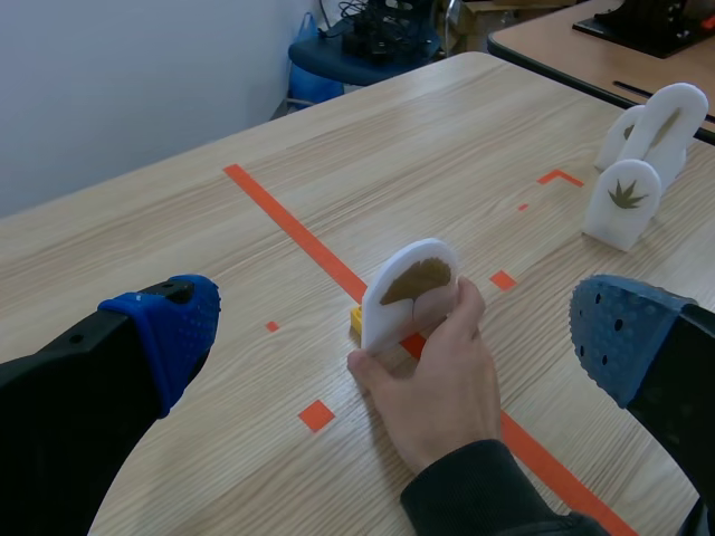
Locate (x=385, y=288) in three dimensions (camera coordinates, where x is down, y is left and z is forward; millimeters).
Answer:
(8, -17, 310)

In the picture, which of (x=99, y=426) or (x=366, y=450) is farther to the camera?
(x=366, y=450)

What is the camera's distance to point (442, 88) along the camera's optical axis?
688mm

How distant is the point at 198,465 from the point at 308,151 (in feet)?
1.284

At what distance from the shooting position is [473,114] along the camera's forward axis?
24.99 inches

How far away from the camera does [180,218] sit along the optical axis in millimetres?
468

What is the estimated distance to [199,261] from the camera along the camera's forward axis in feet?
1.397

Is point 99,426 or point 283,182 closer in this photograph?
point 99,426

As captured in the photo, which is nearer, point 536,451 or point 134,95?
point 536,451

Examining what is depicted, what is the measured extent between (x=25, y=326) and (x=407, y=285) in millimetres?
326

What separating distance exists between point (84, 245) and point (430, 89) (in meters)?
0.527

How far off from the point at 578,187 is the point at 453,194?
15.6cm

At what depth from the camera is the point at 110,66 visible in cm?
100.7

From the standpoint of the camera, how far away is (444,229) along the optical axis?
1.528ft

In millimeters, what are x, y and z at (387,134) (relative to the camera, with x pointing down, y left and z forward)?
(-192, -34, 591)

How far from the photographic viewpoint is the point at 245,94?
1549mm

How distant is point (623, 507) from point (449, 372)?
148 mm

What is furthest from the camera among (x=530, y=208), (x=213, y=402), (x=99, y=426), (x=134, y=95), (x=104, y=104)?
(x=134, y=95)

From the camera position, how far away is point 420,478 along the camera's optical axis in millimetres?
239

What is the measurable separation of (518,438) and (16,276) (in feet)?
1.518

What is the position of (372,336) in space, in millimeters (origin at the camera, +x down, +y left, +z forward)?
(46, -8, 335)

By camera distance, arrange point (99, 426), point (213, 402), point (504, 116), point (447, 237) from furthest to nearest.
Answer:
1. point (504, 116)
2. point (447, 237)
3. point (213, 402)
4. point (99, 426)

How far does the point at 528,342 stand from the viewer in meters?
0.372
